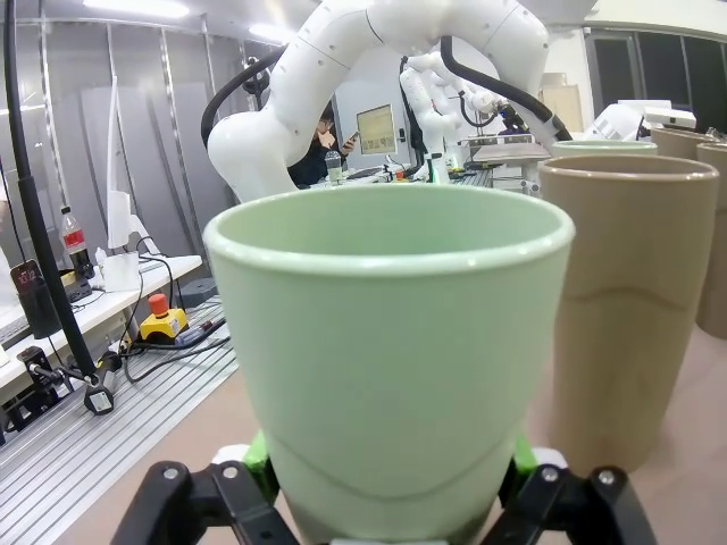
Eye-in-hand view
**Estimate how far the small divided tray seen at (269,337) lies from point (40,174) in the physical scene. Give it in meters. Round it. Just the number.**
not found

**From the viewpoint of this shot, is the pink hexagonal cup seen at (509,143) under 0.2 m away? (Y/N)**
can't see any pink hexagonal cup

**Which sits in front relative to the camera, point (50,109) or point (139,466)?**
point (139,466)

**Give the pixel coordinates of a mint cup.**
(387,341)

